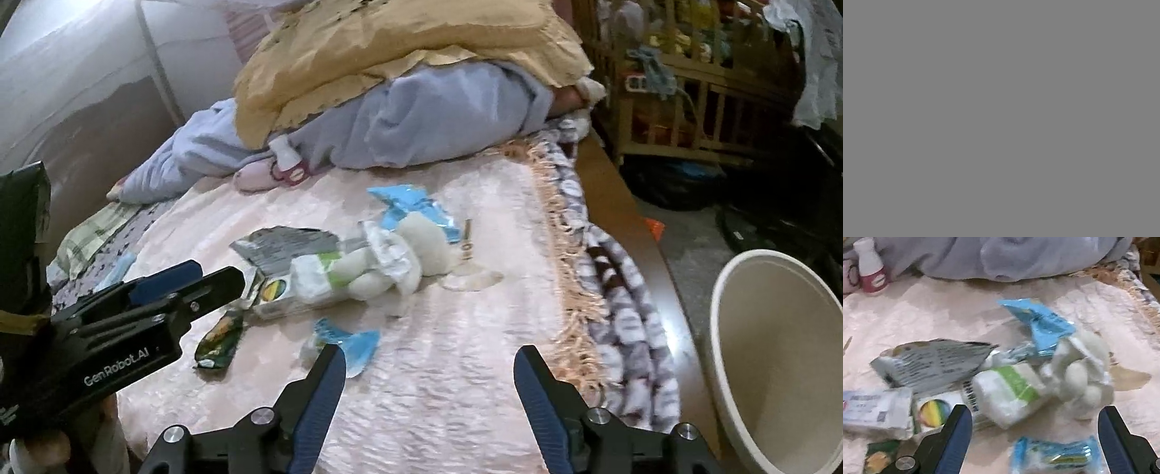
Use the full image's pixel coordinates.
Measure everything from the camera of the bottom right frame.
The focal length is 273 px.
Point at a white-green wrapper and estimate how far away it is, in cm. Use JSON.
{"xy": [1009, 391], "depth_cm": 25.4}
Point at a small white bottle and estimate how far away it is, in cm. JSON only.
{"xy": [873, 268], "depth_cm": 42.1}
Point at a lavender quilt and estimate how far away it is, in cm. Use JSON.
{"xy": [1029, 240], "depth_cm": 37.3}
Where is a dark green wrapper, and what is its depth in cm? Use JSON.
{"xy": [880, 457], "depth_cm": 20.7}
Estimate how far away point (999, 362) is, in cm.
29.6
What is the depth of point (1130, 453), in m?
0.084
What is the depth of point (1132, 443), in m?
0.089
